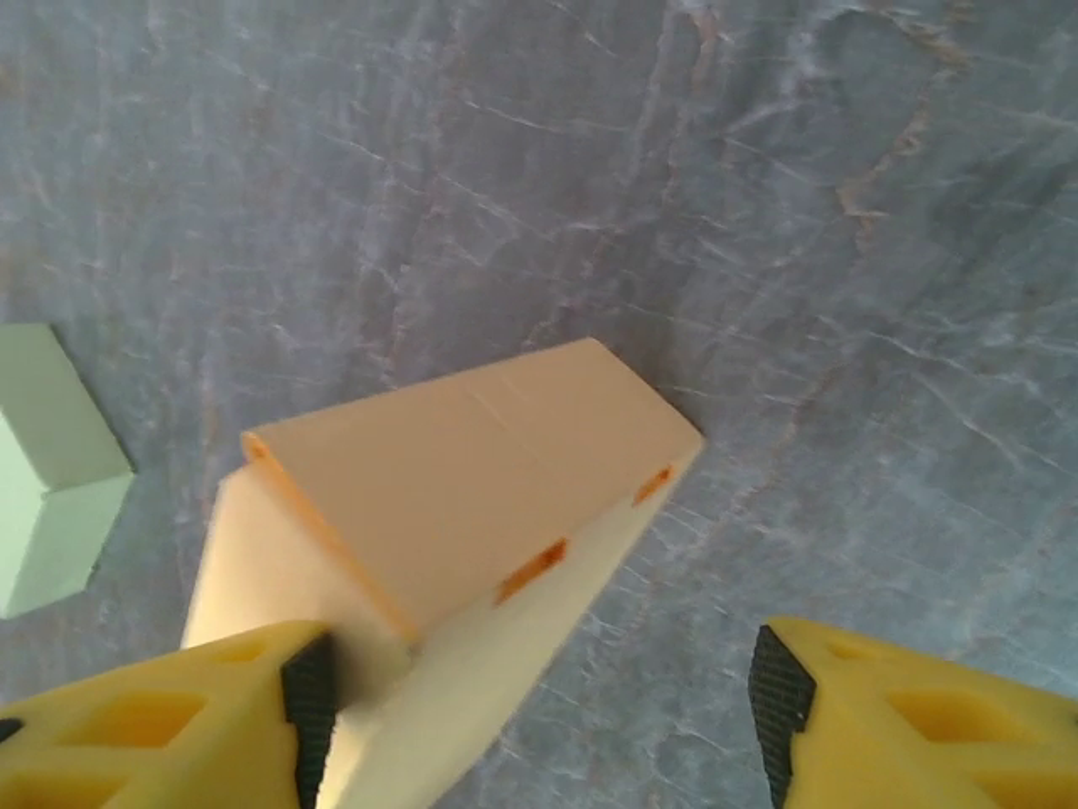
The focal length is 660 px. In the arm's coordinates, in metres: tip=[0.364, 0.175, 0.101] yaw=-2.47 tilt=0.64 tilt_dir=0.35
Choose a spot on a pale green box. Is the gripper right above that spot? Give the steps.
Pale green box: pixel (64, 471)
Spot straight below the gripper: (747, 469)
Gap right in the picture: about -0.317 m
Gap up in the picture: about -0.058 m
Picture right, in the arm's axes = (cos(yaw), sin(yaw)) = (cos(-2.47), sin(-2.47)) = (-0.783, -0.622)
Picture up, in the arm's axes = (-sin(yaw), cos(yaw)) = (0.622, -0.783)
Move = gap right * picture right + gap up * picture up = -0.317 * (-0.783, -0.622) + (-0.058) * (0.622, -0.783) = (0.212, 0.243) m
New position = tip + move = (0.364, 0.175) + (0.212, 0.243) = (0.576, 0.418) m
Length of the move = sqrt(0.212^2 + 0.243^2) = 0.322 m
Lined up (within 0.02 m)? 0.322 >= 0.02, so no
